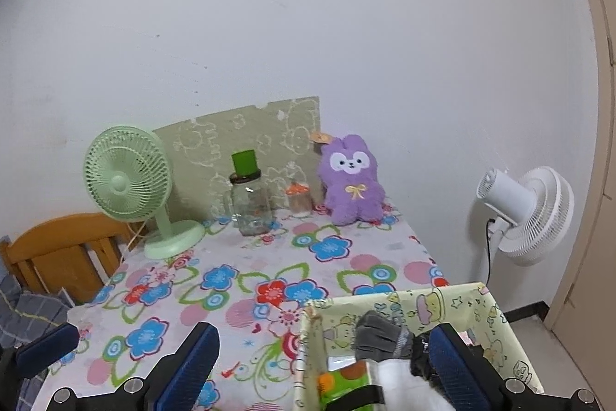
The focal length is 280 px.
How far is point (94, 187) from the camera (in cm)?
44.2
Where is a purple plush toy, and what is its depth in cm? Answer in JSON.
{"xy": [354, 196], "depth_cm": 60.6}
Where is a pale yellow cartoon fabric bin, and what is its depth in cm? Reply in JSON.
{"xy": [462, 306], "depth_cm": 27.8}
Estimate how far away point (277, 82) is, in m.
0.594
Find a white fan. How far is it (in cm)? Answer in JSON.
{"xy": [533, 206], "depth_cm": 58.1}
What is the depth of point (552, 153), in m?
0.704
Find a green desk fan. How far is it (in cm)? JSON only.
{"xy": [127, 170], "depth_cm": 43.9}
